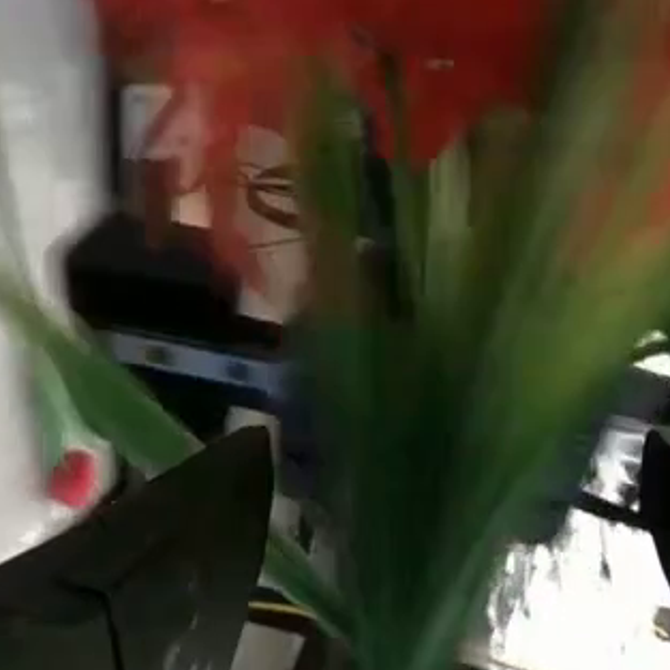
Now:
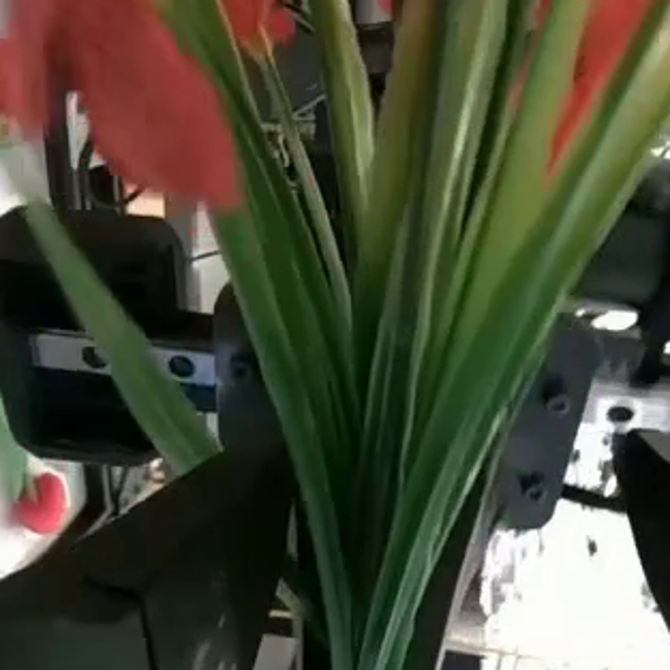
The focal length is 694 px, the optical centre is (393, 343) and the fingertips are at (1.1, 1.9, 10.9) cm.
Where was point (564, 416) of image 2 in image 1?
[581, 450]
